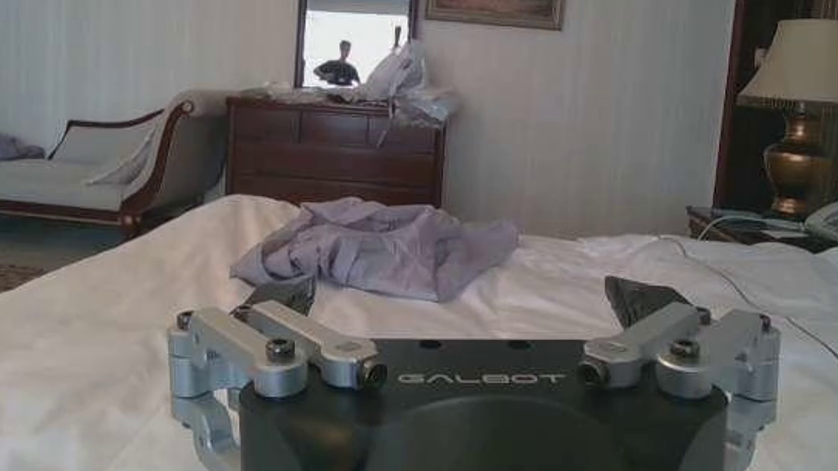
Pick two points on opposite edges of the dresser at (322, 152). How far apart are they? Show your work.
Real size ≈ 113.2 cm
Endpoints: (229, 148), (443, 159)
Size in pixels = √((443 − 229)² + (159 − 148)²) = 214 px
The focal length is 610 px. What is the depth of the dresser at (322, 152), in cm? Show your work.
Distance from the camera = focal length × real size ÷ size in pixels = 610 × 113.2 ÷ 214 = 322.7 cm
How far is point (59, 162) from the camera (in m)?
3.574
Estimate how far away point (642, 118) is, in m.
3.502
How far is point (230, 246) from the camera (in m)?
1.279
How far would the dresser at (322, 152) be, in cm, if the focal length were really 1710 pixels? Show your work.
Distance from the camera = focal length × real size ÷ size in pixels = 1710 × 113.2 ÷ 214 = 904.5 cm
